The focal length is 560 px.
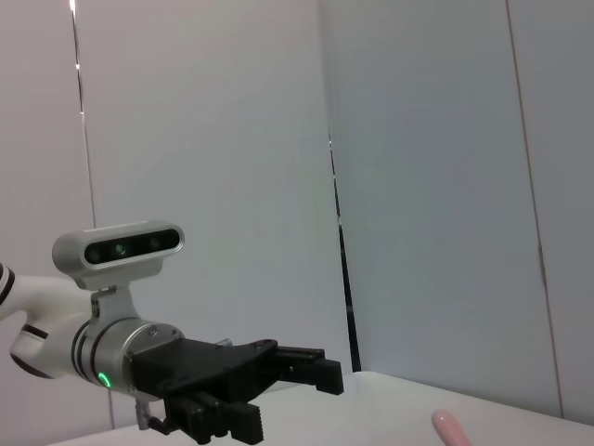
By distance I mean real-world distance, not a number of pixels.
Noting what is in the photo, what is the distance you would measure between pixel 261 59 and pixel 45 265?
0.51 m

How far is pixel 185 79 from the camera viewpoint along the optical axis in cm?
95.3

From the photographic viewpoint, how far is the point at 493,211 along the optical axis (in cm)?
75.1

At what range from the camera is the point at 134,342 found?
38.8 centimetres

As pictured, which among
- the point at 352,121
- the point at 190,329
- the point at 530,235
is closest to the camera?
the point at 530,235

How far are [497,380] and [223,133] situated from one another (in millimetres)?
584

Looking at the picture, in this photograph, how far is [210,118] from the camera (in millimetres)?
967

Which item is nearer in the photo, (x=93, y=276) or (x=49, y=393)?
(x=93, y=276)

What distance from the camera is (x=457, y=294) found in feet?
2.69

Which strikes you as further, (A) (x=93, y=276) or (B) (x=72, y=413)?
(B) (x=72, y=413)

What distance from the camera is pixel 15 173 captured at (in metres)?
0.82

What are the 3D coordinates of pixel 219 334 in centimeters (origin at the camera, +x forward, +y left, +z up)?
(93.4, 13.9, -18.4)

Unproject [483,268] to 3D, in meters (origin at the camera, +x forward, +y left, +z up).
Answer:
(0.772, -0.246, -0.060)

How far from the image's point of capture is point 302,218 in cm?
103.3

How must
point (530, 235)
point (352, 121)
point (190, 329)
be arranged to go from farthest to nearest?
1. point (352, 121)
2. point (190, 329)
3. point (530, 235)

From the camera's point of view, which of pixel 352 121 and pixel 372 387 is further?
pixel 352 121

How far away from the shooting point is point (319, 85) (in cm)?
108.2

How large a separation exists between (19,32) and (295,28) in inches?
18.64

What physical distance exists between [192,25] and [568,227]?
68.0 cm

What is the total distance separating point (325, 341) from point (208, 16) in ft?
2.01

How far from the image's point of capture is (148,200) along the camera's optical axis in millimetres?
903

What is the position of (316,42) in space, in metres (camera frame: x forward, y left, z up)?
(1.089, -0.026, 0.351)

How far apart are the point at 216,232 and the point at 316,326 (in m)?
0.25
